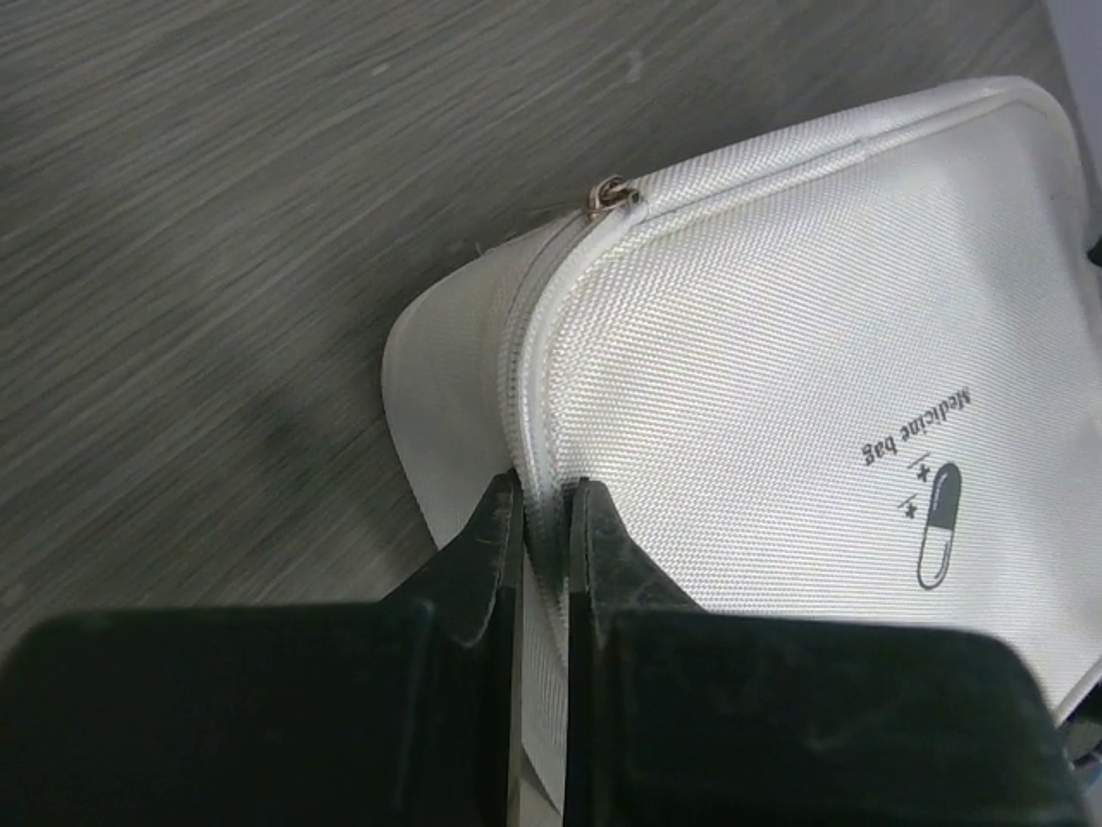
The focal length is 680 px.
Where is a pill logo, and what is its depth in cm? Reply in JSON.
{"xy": [939, 529], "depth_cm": 20.8}
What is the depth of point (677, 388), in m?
0.152
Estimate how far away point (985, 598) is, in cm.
22.4
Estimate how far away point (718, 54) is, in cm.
27.5
